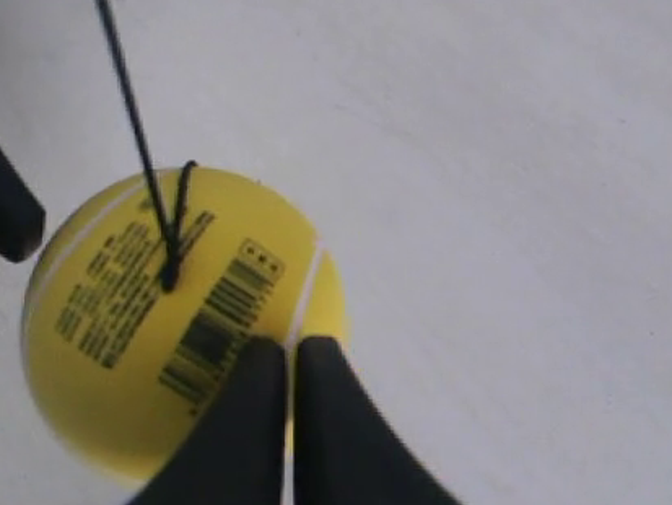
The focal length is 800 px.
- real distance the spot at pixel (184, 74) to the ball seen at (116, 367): 0.192 meters
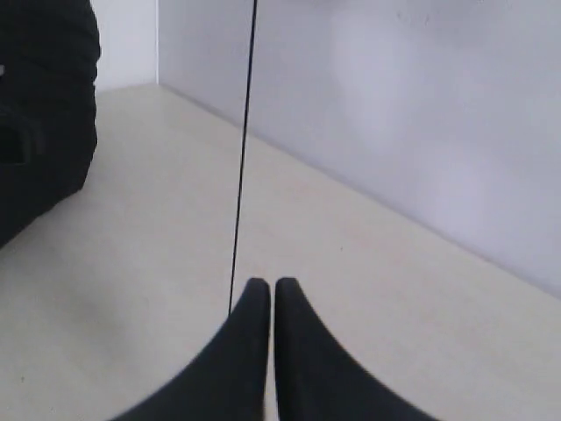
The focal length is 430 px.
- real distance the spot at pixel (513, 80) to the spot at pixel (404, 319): 0.321 meters
